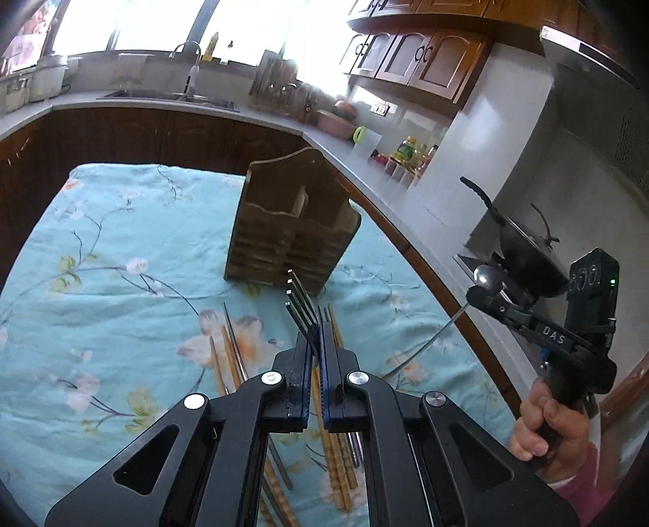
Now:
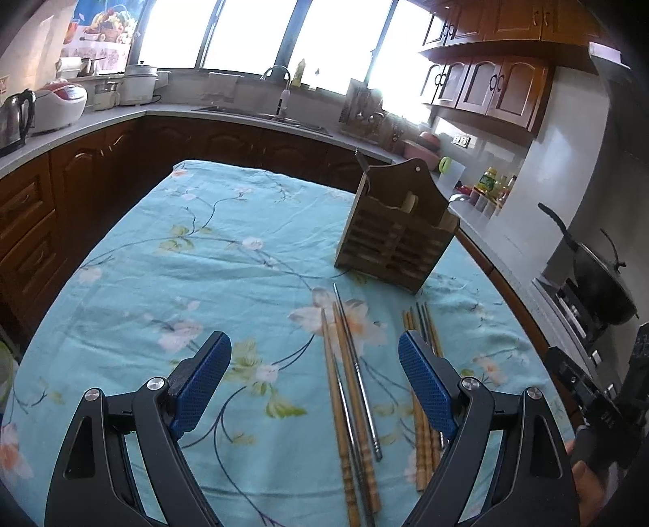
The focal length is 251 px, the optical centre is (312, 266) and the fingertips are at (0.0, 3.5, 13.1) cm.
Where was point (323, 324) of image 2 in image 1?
[212, 355]
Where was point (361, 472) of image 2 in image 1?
[275, 502]
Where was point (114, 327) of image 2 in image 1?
[30, 394]
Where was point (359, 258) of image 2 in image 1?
[248, 267]
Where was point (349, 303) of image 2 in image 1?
[240, 322]
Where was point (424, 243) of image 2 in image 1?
[319, 245]
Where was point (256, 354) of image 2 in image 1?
[152, 401]
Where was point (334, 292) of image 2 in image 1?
[222, 313]
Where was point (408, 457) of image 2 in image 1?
[321, 480]
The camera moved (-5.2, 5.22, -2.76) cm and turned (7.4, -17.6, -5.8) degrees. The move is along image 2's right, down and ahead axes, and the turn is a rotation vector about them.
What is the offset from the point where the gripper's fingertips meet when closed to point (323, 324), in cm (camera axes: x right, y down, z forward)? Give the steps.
In image 1: (212, 355)
Lens distortion: too large to triangulate
Estimated depth: about 27.1 cm
Right of the camera: about 1.2 cm
Down from the camera: about 6.5 cm
Offset = (right, down, depth) - fingertips = (1.2, 6.5, 27.1) - (0.0, 3.5, 13.1) = (1.2, 3.0, 14.0) cm
If I closed now, would that point be between the fingertips? no
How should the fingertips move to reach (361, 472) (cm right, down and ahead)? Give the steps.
In image 1: (275, 502)
Lens distortion: too large to triangulate
Estimated depth: about 14.8 cm
Right of the camera: about 4.0 cm
Down from the camera: about 16.7 cm
Offset = (right, down, depth) - fingertips = (4.0, 16.7, 14.8) - (0.0, 3.5, 13.1) = (4.0, 13.2, 1.7) cm
If I closed now, would that point be between the fingertips? no
